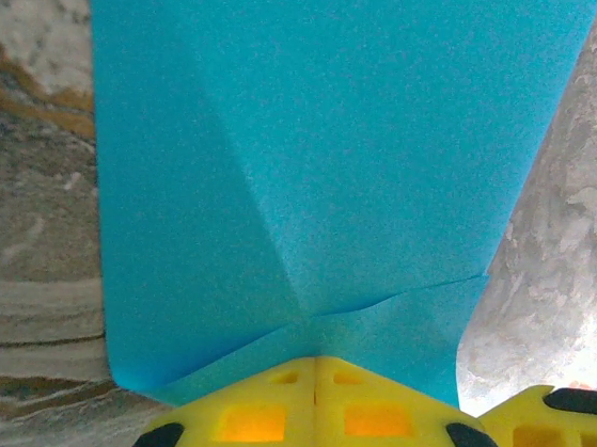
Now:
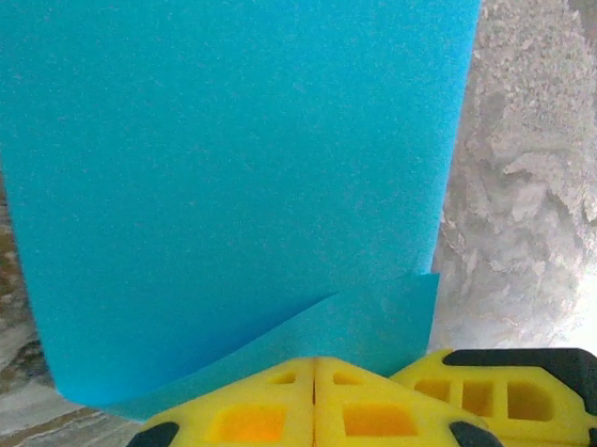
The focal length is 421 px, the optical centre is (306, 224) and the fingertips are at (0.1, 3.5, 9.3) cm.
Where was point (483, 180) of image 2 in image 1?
[550, 205]
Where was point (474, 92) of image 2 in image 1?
[572, 116]
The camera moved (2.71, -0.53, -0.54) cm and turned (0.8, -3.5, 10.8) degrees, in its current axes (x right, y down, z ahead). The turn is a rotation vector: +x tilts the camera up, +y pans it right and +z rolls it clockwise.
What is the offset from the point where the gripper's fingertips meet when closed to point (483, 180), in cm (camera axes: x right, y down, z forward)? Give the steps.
Match in image 1: (550, 205)
Lens distortion: small
Corrected for the turn = (550, 205) rotated by (-0.8, 3.5, -10.8) degrees = (577, 161)
Disparity in x = 577 - 483 = 94 px
Pixels from centre = 577 - 306 = 271 px
Depth = (focal length * move right - pixels from centre * move ahead) / disparity = (421 * 2.71 - 271 * (-0.54)) / 94 = (1140.91 - (-146.34)) / 94 = 1287.25 / 94 = 13.7 cm
Right of the camera = (x - centre x) * depth / focal length = (483 - 306) * 13.7 / 421 = 5.8 cm
Down from the camera = (y - centre y) * depth / focal length = (180 - 224) * 13.7 / 421 = -1.4 cm
Offset = (right, down, depth) - fingertips = (5.8, -1.4, 13.7) - (0.1, 3.5, 9.3) = (5.7, -4.9, 4.4) cm
Between the fingers? no
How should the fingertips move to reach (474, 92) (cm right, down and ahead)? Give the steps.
Match in image 1: (572, 116)
Lens distortion: small
Corrected for the turn = (572, 116) rotated by (-0.8, 3.5, -10.8) degrees = (582, 66)
Disparity in x = 582 - 474 = 108 px
Pixels from centre = 582 - 306 = 276 px
Depth = (focal length * move right - pixels from centre * move ahead) / disparity = (421 * 2.71 - 276 * (-0.54)) / 108 = (1140.91 - (-149.04)) / 108 = 1289.95 / 108 = 11.9 cm
Right of the camera = (x - centre x) * depth / focal length = (474 - 306) * 11.9 / 421 = 4.7 cm
Down from the camera = (y - centre y) * depth / focal length = (92 - 224) * 11.9 / 421 = -3.7 cm
Offset = (right, down, depth) - fingertips = (4.7, -3.7, 11.9) - (0.1, 3.5, 9.3) = (4.6, -7.2, 2.6) cm
Between the fingers? no
